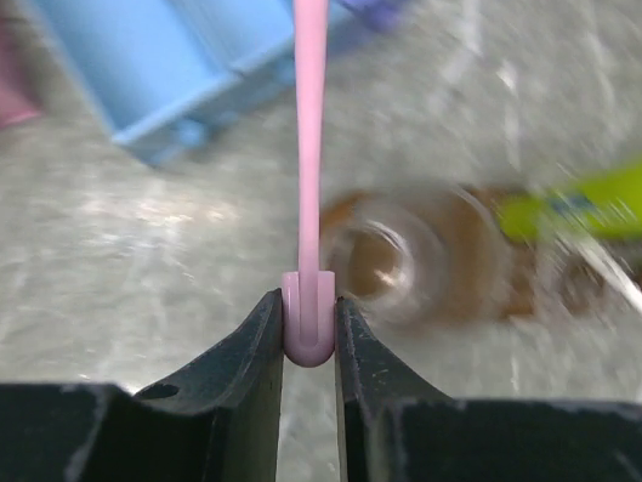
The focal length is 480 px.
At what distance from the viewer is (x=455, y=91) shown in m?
0.37

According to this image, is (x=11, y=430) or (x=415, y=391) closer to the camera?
(x=11, y=430)

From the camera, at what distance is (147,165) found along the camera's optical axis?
32.9cm

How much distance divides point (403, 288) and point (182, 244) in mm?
154

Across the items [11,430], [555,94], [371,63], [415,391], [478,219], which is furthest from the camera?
[555,94]

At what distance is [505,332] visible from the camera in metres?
0.37

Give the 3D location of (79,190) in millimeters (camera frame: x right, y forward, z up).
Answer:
(-162, 321, 34)

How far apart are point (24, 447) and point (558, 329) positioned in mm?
412

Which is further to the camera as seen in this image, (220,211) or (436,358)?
(436,358)

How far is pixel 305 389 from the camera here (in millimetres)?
77

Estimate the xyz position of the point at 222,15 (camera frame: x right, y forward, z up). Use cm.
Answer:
(-6.9, 33.5, 15.8)

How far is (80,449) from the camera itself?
3.2 centimetres

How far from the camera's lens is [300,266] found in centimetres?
14.2

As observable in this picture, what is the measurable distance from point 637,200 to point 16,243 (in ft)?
1.20

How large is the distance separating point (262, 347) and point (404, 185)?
28.0 cm

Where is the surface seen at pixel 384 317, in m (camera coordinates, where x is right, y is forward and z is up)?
(0.042, 0.314, -0.051)

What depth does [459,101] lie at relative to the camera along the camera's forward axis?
1.217ft

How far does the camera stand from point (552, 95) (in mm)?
386

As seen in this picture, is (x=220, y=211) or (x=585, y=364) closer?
(x=220, y=211)

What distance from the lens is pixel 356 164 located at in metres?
0.35

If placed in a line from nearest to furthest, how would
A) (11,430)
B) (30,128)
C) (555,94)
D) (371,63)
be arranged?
(11,430), (30,128), (371,63), (555,94)

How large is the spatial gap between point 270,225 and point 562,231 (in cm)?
19.0

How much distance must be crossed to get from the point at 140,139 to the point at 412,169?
0.640 ft
